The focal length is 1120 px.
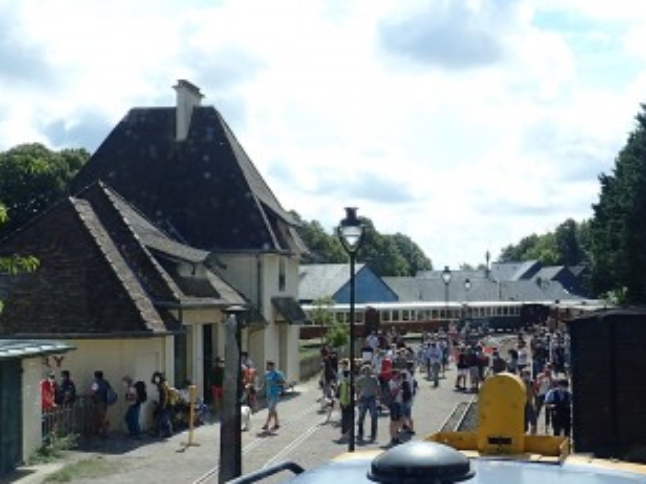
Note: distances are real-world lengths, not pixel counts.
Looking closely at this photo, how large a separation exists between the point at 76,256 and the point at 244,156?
13859 mm

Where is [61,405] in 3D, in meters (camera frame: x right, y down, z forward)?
(-5.81, 3.67, 25.42)

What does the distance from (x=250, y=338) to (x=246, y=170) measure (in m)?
6.65

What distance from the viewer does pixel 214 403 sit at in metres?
31.3

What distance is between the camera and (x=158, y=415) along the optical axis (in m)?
27.0

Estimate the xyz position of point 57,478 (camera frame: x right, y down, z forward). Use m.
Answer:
(-4.72, 4.24, 20.28)

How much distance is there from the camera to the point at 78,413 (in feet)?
84.0

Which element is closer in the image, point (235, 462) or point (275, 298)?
point (235, 462)

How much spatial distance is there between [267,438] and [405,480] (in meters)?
20.1

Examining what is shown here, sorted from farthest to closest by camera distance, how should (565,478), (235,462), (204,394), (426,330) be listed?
(426,330) → (204,394) → (235,462) → (565,478)

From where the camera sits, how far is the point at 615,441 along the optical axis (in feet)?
63.2

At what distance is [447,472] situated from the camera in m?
5.51

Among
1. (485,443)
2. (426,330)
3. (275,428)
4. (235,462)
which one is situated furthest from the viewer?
(426,330)

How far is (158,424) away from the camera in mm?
27080

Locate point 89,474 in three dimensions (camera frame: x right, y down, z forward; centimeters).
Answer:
(-429, 429, 2084)

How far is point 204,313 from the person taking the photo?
108ft

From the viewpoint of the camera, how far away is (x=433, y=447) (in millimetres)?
5695

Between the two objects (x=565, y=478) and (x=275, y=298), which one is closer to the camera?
(x=565, y=478)

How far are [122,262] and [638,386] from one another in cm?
1542

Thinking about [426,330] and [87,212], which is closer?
[87,212]

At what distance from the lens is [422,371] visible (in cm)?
4591

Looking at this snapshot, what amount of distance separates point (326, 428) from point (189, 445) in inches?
154

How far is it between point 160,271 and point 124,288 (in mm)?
2981
